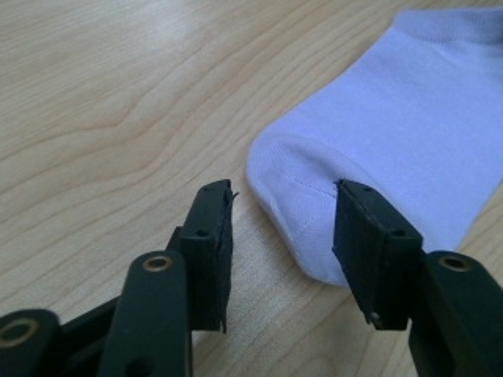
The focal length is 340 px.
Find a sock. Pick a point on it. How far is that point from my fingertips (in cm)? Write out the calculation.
Where the fingertips would meet: at (277, 211), depth ~ 11.4 cm
Sock: at (420, 126), depth ~ 14.9 cm
Forward = object depth - fingertip depth = 14.9 - 11.4 = 3.5 cm
Right of the fingertips ~ 6.6 cm
Down from the fingertips ~ -3.5 cm
Distance = sqrt(forward**2 + right**2 + down**2) = sqrt(3.5**2 + 6.6**2 + (-3.5)**2) = 8.2 cm
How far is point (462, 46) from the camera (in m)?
0.171
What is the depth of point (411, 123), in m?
0.150
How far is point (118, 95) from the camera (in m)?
0.148
